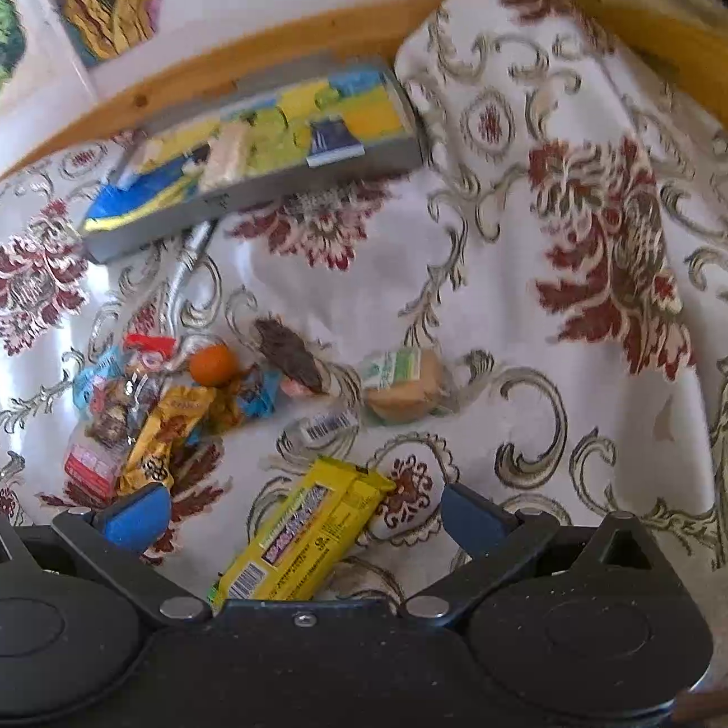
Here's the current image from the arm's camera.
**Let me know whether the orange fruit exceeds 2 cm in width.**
Yep

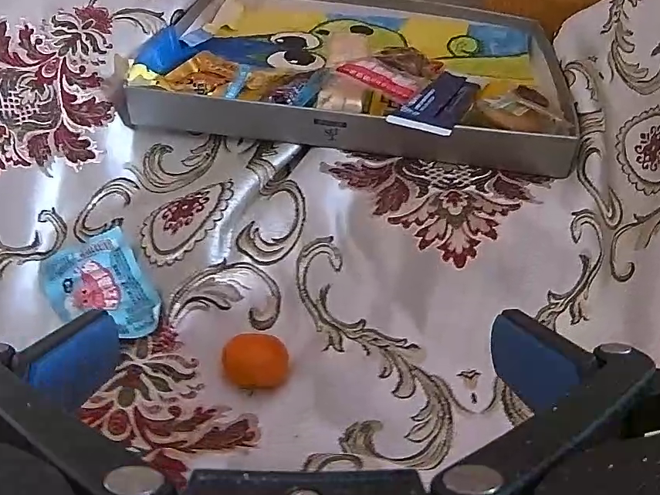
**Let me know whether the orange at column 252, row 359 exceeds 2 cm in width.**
Yep

